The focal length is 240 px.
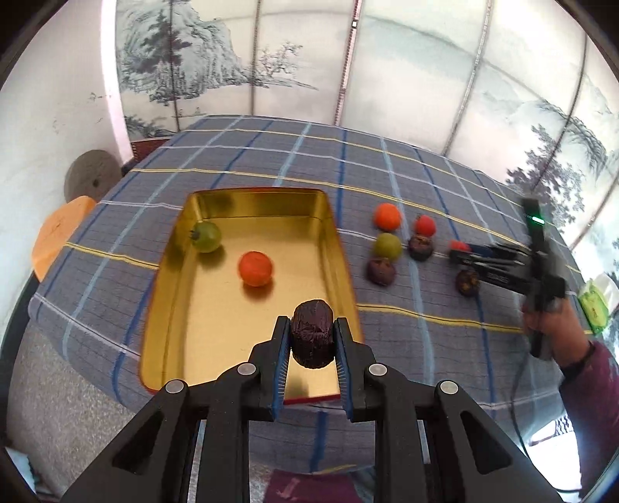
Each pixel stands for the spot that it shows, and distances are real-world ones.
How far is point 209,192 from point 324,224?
151 mm

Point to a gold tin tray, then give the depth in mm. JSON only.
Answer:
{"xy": [209, 329], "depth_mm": 212}

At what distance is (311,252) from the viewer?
0.287 meters

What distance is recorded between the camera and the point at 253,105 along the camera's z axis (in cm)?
100.0

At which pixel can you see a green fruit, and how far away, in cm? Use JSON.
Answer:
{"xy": [207, 236], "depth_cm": 24.9}

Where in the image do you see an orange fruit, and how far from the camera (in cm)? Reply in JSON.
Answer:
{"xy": [254, 268], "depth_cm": 23.0}

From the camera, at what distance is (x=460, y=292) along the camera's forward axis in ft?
0.895

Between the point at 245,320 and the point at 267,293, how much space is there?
0.128 ft

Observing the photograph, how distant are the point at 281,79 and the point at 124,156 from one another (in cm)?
131.6

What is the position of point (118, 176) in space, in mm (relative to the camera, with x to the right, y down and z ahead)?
(-1309, -585, 1153)

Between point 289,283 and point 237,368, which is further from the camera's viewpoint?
point 289,283

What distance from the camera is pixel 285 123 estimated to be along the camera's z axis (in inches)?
22.65

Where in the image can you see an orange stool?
[58,240]

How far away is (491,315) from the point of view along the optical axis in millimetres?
255

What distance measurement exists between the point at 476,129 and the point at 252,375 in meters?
1.129

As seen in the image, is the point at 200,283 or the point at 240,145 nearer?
the point at 200,283

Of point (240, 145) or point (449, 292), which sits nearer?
point (449, 292)

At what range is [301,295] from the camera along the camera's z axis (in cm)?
24.9

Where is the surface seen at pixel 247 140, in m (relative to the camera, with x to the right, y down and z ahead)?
(-0.145, -0.279, 0.481)

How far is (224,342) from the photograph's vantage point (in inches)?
8.12

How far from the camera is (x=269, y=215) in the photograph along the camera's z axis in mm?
313

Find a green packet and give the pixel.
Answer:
(596, 306)

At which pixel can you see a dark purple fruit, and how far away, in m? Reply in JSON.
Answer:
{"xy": [312, 333], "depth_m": 0.101}
